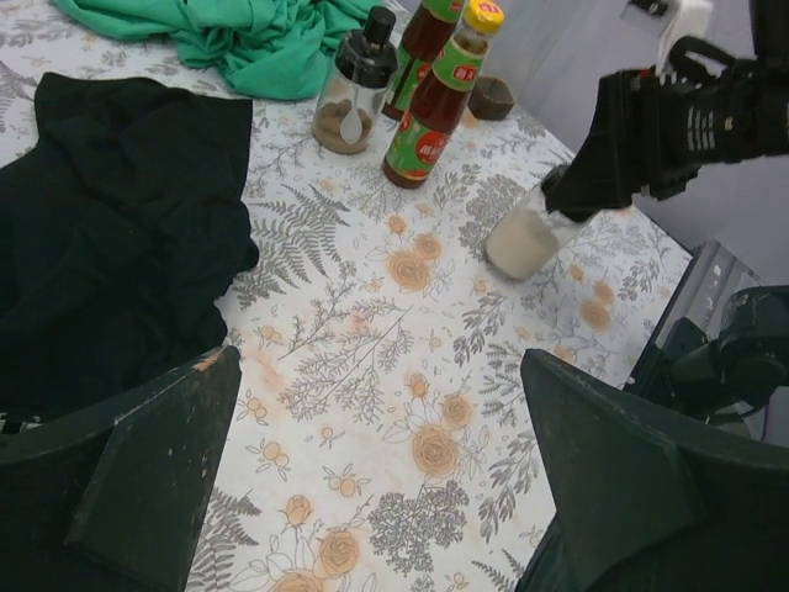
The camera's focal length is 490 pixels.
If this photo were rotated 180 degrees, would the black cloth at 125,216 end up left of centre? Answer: No.
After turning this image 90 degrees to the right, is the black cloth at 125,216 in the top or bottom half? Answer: Top.
